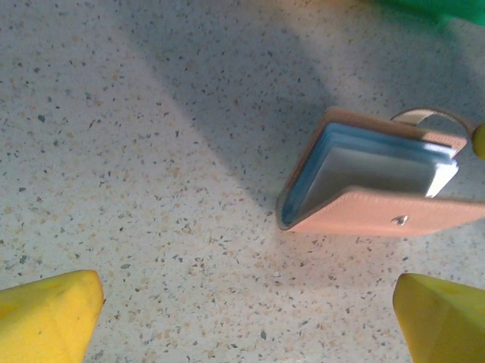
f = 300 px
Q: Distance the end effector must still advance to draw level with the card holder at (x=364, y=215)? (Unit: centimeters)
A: 6.5 cm in the pointing direction.
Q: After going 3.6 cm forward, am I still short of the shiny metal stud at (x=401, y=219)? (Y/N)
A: Y
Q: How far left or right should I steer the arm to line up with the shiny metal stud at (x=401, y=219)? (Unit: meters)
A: Roughly 0.084 m to the right for the shiny metal stud at (x=401, y=219).
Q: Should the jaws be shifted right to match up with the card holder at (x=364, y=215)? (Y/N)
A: Y
